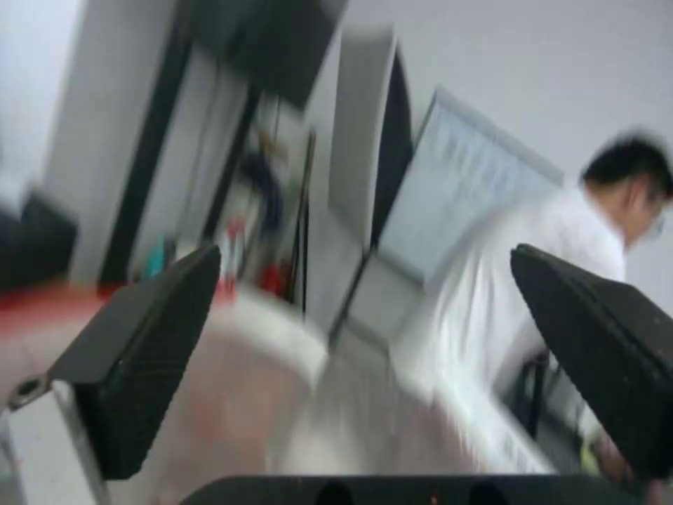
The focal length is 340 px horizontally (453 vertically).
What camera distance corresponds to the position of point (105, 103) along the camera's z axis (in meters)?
0.701

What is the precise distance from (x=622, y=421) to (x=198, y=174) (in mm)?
1139

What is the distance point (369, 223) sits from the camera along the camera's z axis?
4.917ft

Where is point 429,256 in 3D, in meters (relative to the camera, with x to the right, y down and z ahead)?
(0.658, 0.021, 2.431)

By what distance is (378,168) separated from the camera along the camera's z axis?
1460mm

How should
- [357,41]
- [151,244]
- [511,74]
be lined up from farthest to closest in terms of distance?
[511,74]
[357,41]
[151,244]

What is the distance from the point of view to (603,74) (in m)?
2.165

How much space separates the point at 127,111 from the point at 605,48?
8.817 ft

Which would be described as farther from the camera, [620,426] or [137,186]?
[137,186]

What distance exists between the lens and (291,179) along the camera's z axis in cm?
238.9

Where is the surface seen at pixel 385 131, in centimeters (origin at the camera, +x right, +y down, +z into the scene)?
(19.8, -37.0, 140.0)

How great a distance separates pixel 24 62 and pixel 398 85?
1.134 metres

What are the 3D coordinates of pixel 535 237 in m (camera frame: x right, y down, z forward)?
(0.495, -0.027, 0.845)

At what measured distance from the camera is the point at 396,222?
7.991 ft

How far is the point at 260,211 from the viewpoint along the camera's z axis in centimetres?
162.0

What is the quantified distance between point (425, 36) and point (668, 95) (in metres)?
1.546

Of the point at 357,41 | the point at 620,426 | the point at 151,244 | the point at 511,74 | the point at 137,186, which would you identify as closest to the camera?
the point at 620,426

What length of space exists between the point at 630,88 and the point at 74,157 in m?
2.897

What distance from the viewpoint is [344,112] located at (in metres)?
1.589

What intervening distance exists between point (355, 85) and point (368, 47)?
14.9 centimetres

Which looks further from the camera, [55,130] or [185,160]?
[185,160]

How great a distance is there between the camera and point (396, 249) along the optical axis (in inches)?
96.91

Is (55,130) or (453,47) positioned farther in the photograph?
(453,47)
